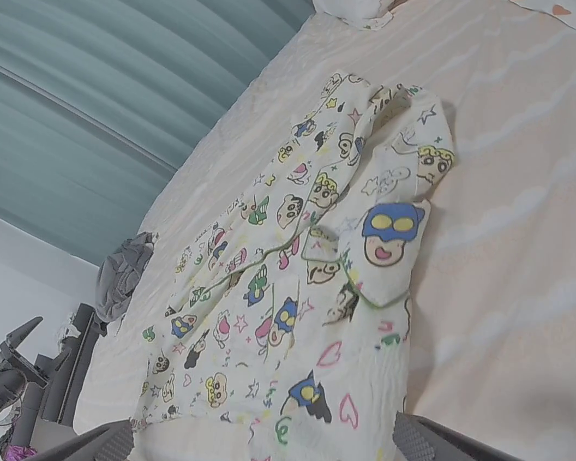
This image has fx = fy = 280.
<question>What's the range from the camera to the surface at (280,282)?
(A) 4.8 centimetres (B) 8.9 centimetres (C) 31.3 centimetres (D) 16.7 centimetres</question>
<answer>(C)</answer>
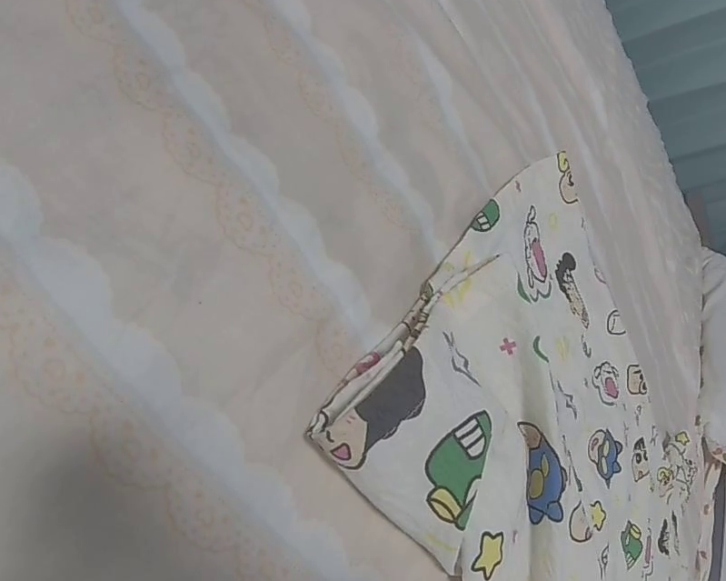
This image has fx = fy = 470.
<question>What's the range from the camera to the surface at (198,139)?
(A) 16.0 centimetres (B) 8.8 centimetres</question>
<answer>(A)</answer>
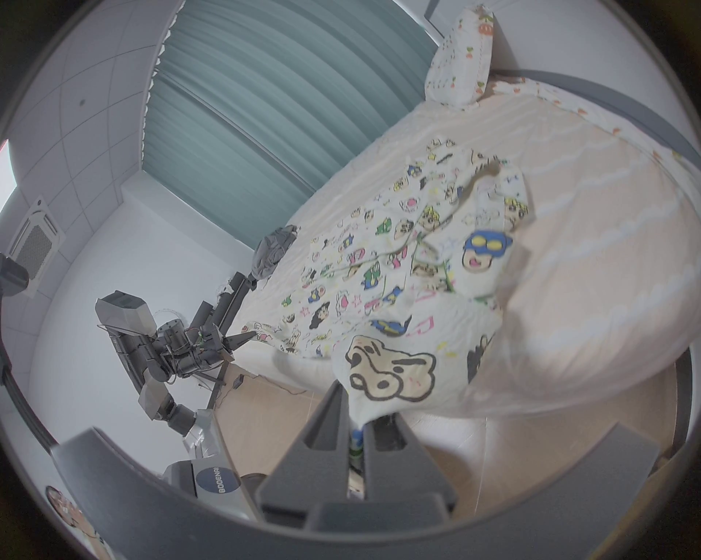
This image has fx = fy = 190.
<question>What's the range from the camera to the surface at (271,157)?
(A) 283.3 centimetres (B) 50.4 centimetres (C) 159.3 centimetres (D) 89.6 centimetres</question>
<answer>(C)</answer>
